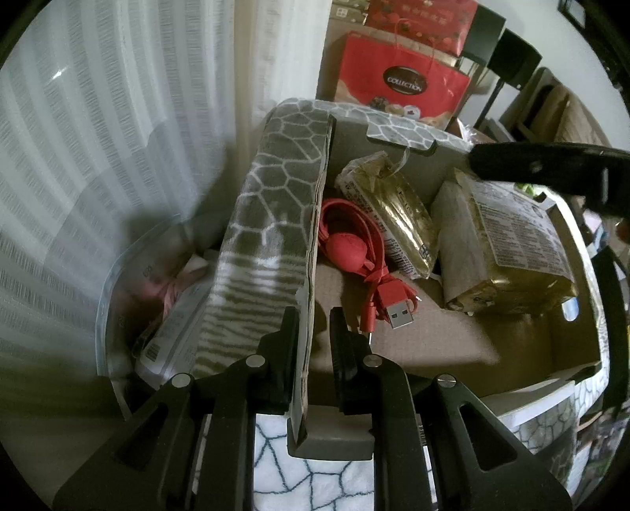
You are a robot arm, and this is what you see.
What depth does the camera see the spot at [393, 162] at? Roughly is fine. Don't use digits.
Sixteen centimetres.
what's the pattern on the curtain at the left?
vertical stripes
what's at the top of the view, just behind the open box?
It's a red bag with a dark oval label on the front.
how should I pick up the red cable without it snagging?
grip the coiled bundle, lift slowly
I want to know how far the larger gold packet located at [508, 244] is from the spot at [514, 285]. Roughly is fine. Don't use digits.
Three centimetres.
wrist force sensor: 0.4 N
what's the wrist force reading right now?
The wrist force sensor reads 0.4 N.
